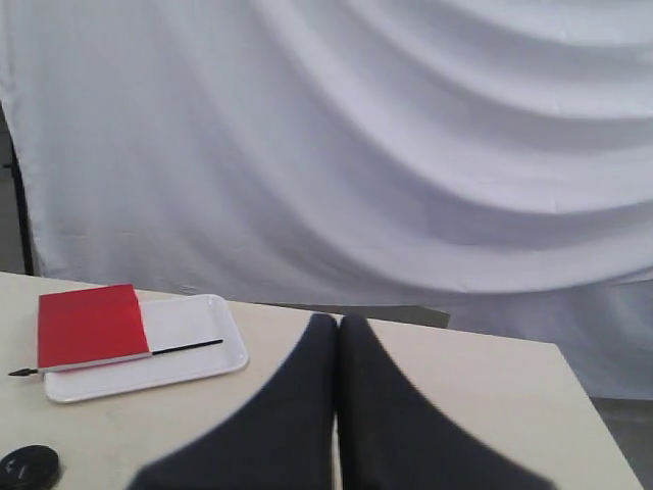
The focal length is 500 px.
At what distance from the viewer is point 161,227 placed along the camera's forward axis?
150.2cm

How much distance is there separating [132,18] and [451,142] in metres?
0.859

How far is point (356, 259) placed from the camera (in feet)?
4.878

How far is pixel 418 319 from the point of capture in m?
1.671

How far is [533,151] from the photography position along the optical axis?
1376 millimetres

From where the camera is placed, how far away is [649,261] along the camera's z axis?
4.941 feet

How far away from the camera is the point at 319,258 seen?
1509 millimetres

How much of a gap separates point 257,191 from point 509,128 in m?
0.702

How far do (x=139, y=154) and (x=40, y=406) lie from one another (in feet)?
2.867

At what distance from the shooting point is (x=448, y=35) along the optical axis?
1229 millimetres

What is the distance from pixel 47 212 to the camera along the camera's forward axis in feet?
4.817

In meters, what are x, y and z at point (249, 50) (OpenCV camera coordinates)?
(-0.187, -0.430, 1.247)

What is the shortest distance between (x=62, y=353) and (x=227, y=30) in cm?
84.1

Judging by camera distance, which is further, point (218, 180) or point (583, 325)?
point (583, 325)

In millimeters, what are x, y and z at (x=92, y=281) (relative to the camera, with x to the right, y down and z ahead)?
(-723, 175, 1572)

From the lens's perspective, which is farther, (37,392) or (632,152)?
(632,152)

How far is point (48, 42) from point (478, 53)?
1.051m

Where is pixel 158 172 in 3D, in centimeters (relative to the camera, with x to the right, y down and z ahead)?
(-46.6, -14.7, 141.2)

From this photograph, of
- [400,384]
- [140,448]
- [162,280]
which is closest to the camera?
[400,384]

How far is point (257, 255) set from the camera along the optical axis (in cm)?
152.2

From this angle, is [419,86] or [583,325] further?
[583,325]

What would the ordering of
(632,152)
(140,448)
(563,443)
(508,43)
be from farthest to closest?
(632,152), (508,43), (563,443), (140,448)

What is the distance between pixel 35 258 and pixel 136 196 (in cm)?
38.9
